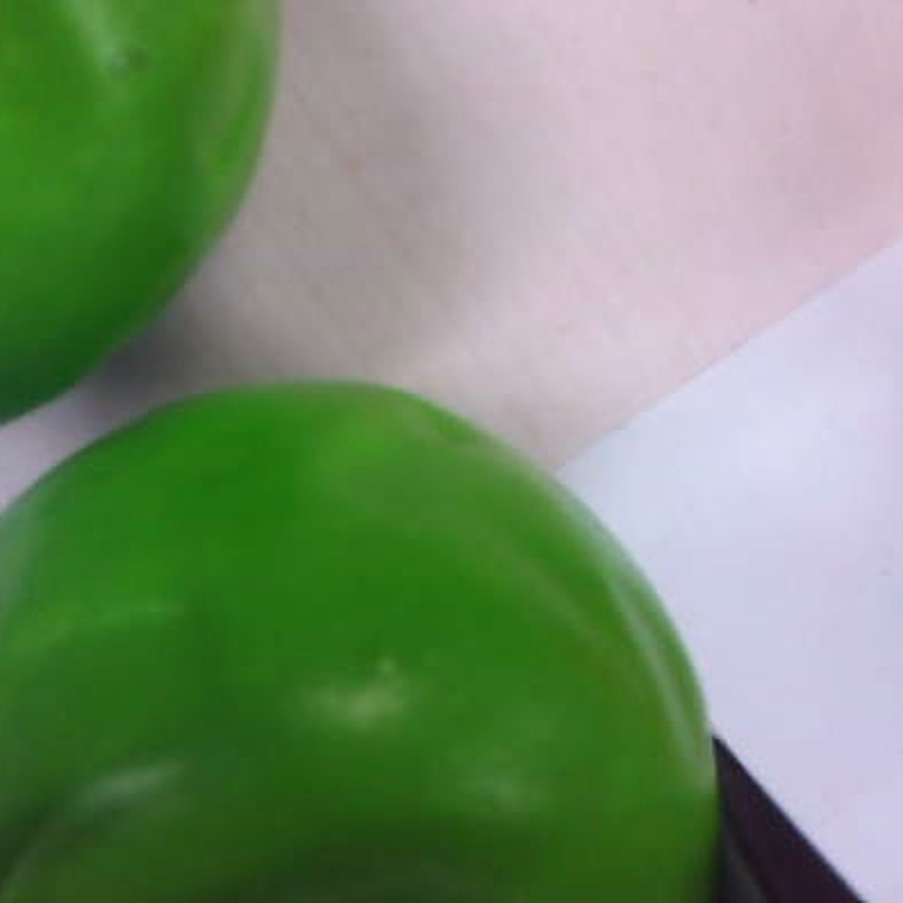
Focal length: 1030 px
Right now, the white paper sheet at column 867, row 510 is 10 cm from the gripper tips.
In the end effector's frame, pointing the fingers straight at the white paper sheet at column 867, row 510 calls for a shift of 8 cm to the right and 2 cm down.
